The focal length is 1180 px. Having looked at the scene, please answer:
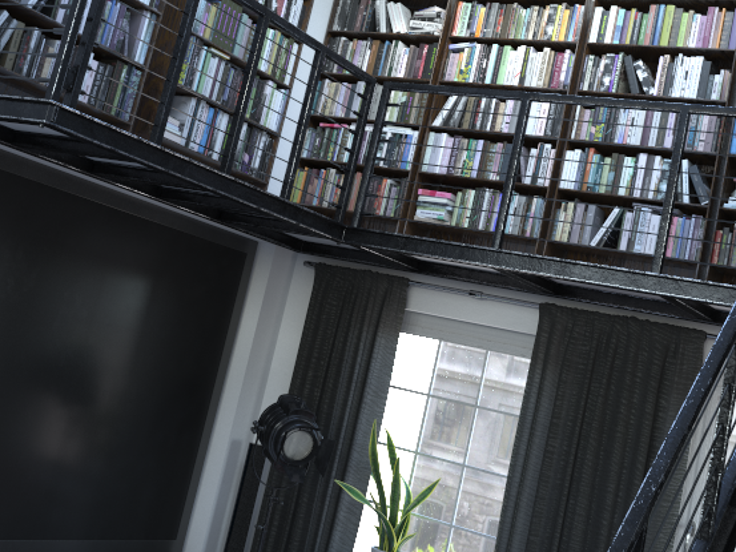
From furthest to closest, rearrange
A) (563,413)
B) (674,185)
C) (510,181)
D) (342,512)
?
(342,512), (563,413), (510,181), (674,185)

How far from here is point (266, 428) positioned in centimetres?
657

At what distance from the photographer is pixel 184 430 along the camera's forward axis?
23.6 feet

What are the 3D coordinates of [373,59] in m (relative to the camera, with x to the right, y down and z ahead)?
(0.03, -1.37, 7.34)

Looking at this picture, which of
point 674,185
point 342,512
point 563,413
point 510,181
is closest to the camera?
point 674,185

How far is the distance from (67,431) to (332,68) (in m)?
2.78

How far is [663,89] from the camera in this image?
6.34 m

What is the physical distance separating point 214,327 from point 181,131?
1.53 m

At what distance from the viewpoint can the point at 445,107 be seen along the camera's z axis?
702cm

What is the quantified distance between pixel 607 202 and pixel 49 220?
3.02 m

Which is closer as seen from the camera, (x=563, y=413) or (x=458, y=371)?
(x=563, y=413)

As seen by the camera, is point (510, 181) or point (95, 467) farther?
point (95, 467)

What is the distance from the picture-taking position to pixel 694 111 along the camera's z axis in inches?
218

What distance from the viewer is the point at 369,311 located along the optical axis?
23.7 ft

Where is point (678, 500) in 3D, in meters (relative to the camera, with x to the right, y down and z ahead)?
(1.58, 1.13, 6.15)

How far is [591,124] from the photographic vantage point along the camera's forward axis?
6527 mm

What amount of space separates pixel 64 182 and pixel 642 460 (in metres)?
3.29

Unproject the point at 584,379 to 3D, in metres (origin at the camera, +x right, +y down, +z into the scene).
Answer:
(1.17, 0.55, 6.44)

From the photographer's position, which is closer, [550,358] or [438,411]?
[550,358]

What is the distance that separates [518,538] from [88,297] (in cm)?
262

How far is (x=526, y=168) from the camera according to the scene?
6723mm

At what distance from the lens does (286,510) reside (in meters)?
7.27

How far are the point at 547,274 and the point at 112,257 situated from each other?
2359 millimetres
